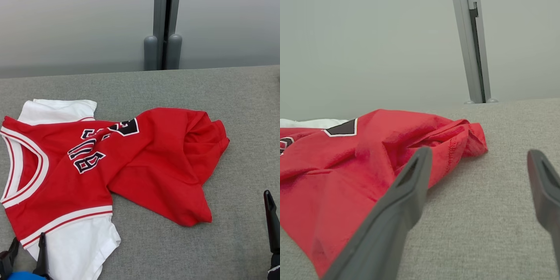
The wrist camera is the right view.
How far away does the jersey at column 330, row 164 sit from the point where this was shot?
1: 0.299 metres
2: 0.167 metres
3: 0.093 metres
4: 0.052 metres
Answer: 1: 0.299 metres
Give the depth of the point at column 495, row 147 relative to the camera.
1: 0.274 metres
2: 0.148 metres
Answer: 1: 0.274 metres
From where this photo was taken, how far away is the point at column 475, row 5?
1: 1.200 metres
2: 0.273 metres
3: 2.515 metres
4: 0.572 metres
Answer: 4: 0.572 metres
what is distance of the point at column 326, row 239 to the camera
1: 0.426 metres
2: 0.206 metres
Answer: 2: 0.206 metres
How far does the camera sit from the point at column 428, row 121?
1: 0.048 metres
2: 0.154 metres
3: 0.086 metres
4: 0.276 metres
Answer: 4: 0.276 metres
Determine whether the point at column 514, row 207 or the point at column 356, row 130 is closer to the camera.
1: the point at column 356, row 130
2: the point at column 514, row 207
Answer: 2: the point at column 514, row 207
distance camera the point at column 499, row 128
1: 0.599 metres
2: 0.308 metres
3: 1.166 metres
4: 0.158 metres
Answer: 2: 0.308 metres
